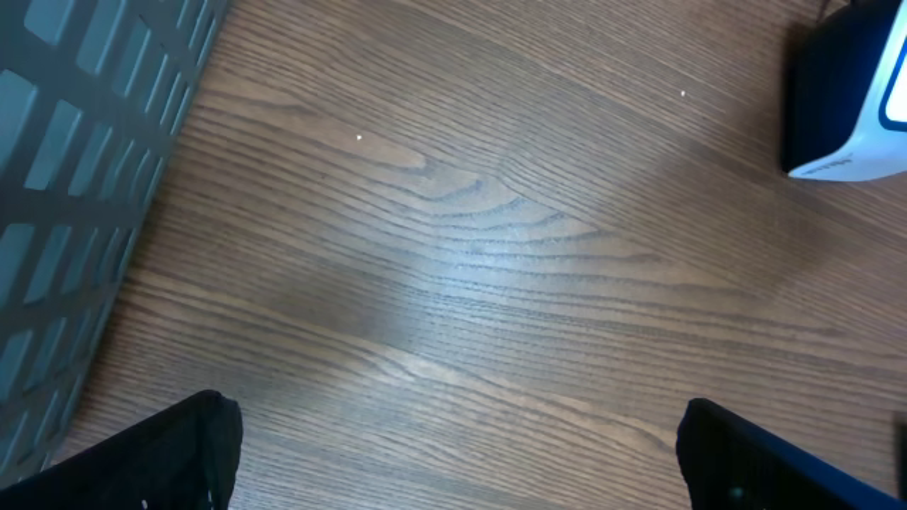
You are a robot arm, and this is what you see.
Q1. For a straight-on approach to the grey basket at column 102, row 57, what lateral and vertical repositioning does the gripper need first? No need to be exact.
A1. 104 millimetres left, 66 millimetres up

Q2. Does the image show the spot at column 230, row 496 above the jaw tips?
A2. no

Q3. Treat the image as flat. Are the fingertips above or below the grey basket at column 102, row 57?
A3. below

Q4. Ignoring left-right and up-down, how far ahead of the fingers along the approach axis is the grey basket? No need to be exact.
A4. 77 millimetres

